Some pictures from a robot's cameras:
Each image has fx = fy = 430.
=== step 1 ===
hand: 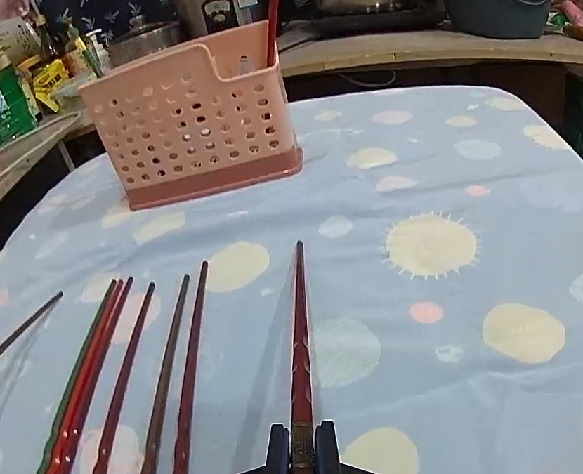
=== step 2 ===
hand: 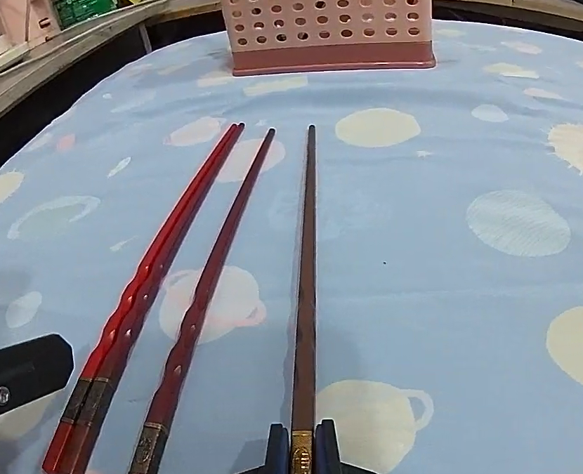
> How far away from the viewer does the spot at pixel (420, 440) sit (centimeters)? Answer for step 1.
17.4
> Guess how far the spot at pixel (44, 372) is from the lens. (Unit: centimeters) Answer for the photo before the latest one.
27.2
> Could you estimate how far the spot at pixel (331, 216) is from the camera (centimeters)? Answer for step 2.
20.0
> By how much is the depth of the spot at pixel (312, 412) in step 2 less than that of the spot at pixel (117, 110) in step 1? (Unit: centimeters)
25.5
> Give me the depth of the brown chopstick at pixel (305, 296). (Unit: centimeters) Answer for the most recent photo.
16.3
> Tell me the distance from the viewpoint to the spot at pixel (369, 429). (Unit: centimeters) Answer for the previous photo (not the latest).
18.6
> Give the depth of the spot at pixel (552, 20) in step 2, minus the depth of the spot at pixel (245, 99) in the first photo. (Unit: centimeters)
19.7
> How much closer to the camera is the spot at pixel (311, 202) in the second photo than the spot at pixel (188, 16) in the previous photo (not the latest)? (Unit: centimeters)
71.6
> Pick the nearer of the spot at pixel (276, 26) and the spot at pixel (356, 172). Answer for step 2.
spot at pixel (356, 172)
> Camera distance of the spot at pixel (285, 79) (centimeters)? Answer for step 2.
34.7
